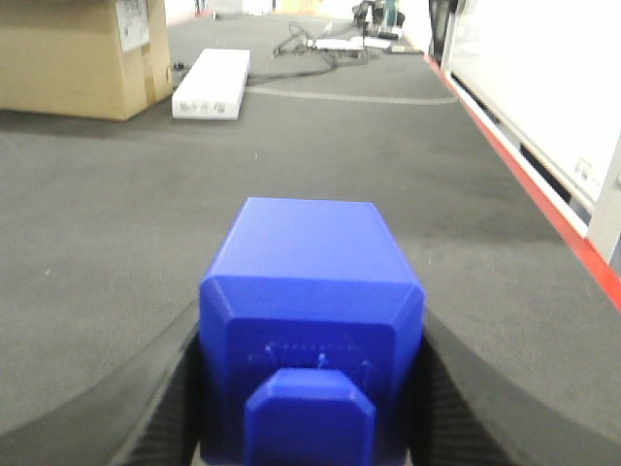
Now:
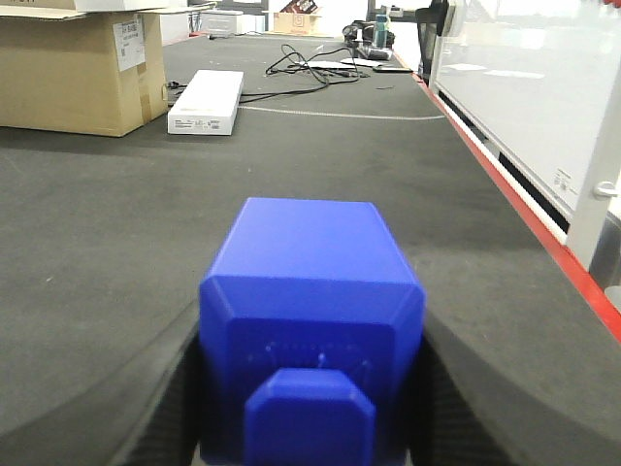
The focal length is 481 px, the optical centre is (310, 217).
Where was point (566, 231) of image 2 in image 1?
[587, 223]
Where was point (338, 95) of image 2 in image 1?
[347, 78]
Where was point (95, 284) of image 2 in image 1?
[96, 278]
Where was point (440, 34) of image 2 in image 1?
[453, 12]
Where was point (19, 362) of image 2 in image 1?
[16, 361]
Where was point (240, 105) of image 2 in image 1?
[246, 88]
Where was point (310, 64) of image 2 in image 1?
[318, 45]
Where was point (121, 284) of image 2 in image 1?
[123, 278]
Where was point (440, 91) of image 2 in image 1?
[452, 73]
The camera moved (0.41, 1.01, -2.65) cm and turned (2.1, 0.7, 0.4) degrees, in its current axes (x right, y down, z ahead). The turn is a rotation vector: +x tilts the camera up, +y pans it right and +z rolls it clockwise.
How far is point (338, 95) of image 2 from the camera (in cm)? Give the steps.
Match in image 1: (347, 78)
Lens distortion: small
Without the rotation = (347, 78) rotated by (-2.1, -0.7, -0.4) degrees = (340, 97)
Parallax in x = 340 - 338 = 2 px, too small to triangulate
Depth by eye ≈ 154.1 cm
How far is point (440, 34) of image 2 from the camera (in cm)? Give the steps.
Match in image 1: (453, 12)
Lens distortion: small
Without the rotation = (453, 12) rotated by (-2.1, -0.7, -0.4) degrees = (443, 32)
Parallax in x = 443 - 440 = 3 px, too small to triangulate
Depth by eye ≈ 166.2 cm
